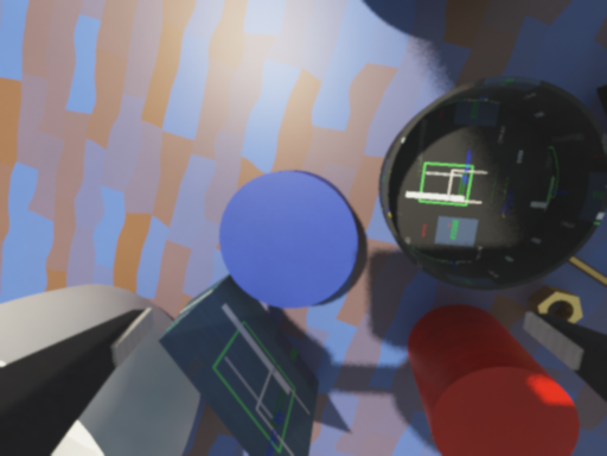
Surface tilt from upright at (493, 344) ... 0 degrees
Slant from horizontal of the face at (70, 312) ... 84 degrees
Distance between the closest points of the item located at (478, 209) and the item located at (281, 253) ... 1.2 centimeters
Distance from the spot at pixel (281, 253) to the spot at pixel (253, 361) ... 4.6 centimeters
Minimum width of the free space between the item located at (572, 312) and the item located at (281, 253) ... 8.3 centimeters
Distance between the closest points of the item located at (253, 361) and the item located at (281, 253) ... 0.7 centimeters
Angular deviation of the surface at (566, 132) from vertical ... 1 degree
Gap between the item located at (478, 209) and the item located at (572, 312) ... 2.4 centimeters
